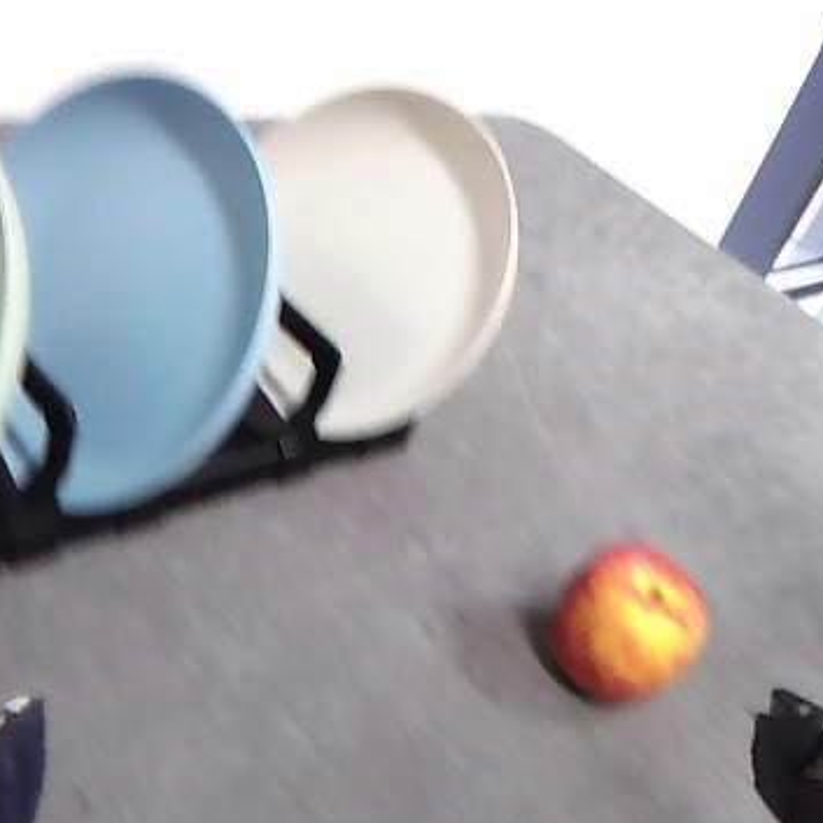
Would you disagree or agree that, from the camera's view, the apple is not on the gripper's left? -> Agree
Relative to the apple, is steering to the right a move away from or toward it? -> Toward
